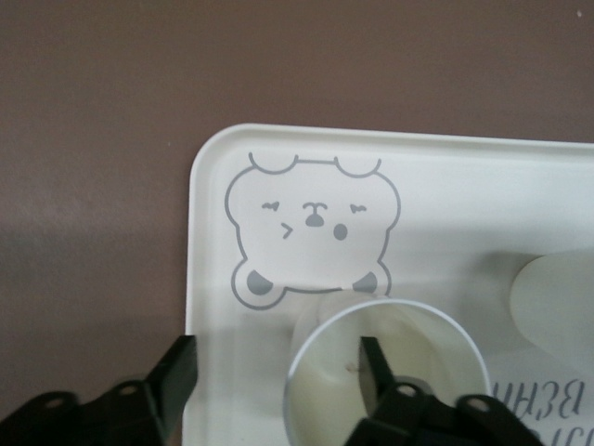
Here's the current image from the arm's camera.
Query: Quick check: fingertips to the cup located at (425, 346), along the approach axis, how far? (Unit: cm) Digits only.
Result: 2
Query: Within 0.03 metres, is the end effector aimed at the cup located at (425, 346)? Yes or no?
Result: No.
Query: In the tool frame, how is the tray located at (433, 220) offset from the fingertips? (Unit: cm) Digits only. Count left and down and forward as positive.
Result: [-9, -6, 6]
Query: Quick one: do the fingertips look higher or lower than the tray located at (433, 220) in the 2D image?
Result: Lower.
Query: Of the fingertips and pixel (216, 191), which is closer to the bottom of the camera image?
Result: The fingertips.
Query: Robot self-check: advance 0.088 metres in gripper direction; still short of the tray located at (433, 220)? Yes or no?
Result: No.
